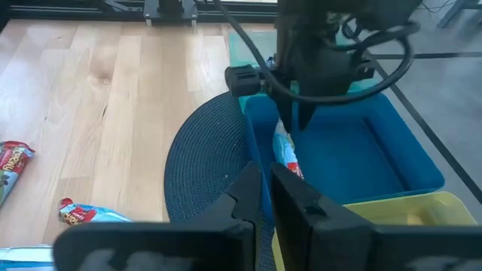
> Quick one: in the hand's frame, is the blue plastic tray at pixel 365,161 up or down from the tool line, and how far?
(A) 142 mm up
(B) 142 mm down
B
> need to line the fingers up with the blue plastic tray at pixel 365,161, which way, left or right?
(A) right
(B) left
A
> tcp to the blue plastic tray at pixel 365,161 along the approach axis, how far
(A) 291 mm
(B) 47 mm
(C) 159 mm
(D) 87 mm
A
